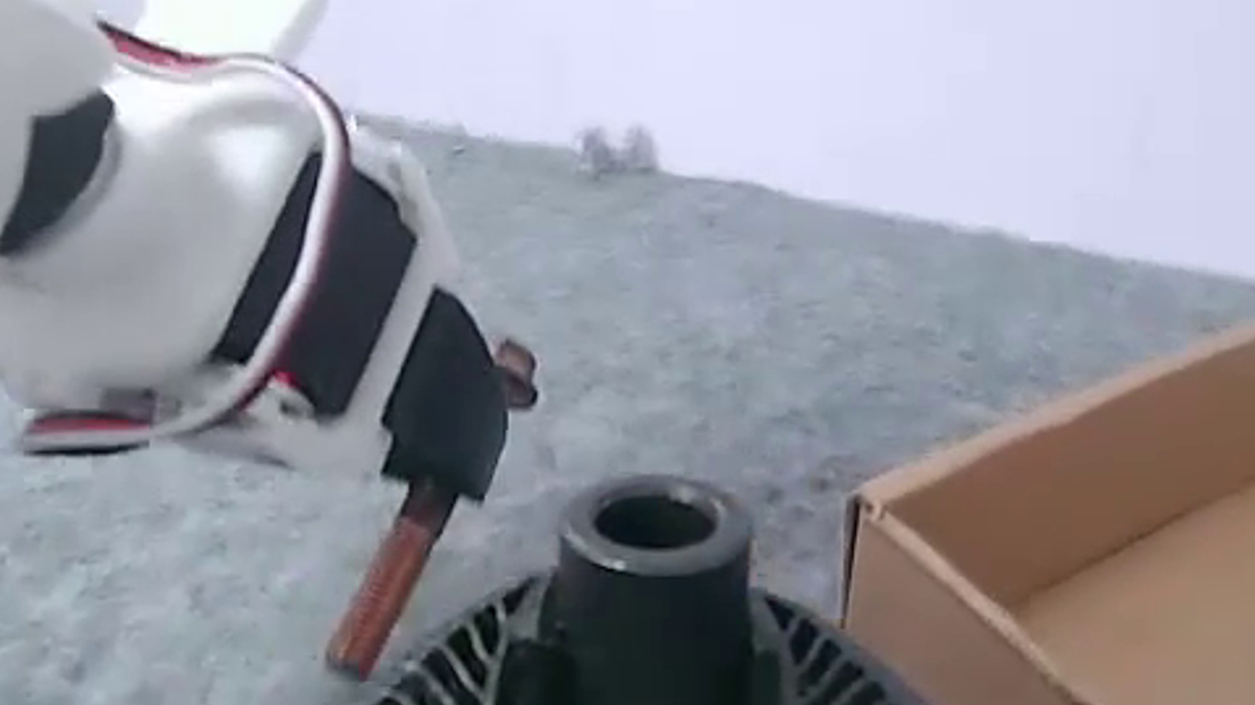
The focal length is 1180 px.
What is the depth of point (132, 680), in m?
0.223
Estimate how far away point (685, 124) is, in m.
0.510
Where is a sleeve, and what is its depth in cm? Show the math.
Pixel: (648, 685)
Edge pixels: (572, 672), (753, 672)
Span in pixels = 753 − 572 = 181 px
Physical span ≈ 1.7 cm
Depth = focal length × physical span / span in pixels = 1180 × 1.7 / 181 = 11.1 cm
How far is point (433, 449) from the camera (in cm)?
19.1
